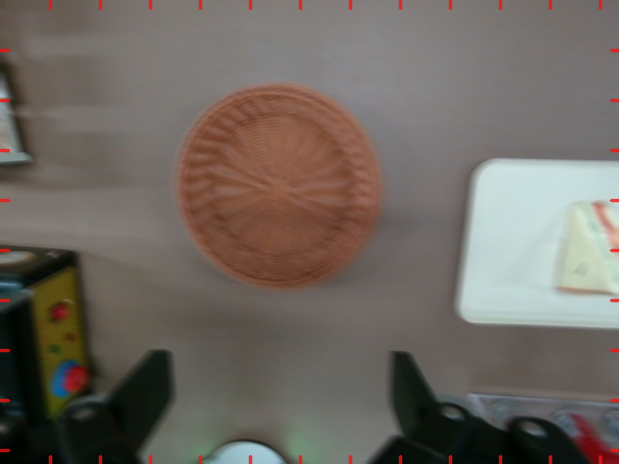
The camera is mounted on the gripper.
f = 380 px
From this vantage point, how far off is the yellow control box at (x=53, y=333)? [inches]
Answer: About 23.0 inches
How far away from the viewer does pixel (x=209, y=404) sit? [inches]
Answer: About 27.5 inches
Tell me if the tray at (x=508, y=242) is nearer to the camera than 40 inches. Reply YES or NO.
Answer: YES
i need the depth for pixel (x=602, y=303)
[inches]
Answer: About 23.8 inches
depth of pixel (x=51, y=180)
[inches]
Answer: About 23.8 inches
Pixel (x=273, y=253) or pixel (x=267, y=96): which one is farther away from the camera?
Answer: Pixel (x=273, y=253)
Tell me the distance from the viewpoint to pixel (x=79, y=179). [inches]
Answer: About 23.6 inches
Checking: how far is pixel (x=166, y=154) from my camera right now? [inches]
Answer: About 22.9 inches
